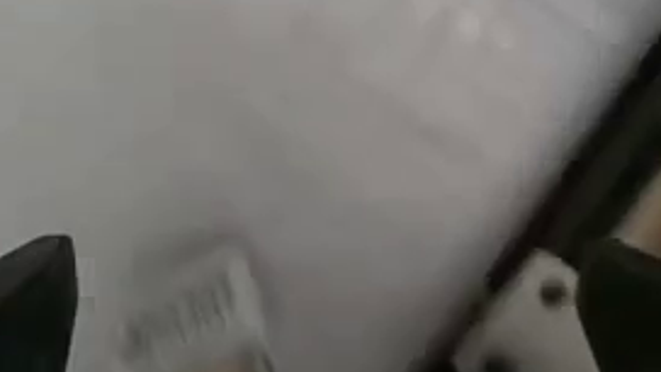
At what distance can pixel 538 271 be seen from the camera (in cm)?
26.8

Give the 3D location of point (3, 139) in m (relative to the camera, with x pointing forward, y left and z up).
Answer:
(0.240, 0.103, 0.015)

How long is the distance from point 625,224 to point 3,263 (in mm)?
231

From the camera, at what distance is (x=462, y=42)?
0.262 metres

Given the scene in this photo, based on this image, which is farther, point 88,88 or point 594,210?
point 594,210

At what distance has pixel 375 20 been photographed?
25.4 cm

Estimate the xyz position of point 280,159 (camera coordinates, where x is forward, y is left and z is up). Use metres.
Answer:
(0.260, 0.017, 0.009)

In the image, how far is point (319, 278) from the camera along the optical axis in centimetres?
27.4

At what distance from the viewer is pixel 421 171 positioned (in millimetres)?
271

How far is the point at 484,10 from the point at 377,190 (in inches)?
2.70

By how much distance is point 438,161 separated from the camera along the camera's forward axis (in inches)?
10.69

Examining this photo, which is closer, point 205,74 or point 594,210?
point 205,74

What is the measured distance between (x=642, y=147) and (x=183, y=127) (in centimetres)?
15.1

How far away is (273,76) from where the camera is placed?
0.252 m

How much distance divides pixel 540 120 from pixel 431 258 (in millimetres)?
60

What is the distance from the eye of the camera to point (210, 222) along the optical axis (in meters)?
0.261

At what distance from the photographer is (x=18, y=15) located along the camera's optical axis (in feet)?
0.758

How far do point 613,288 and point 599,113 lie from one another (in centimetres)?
18.6

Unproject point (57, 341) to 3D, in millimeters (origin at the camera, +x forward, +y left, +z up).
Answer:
(97, 34, -19)
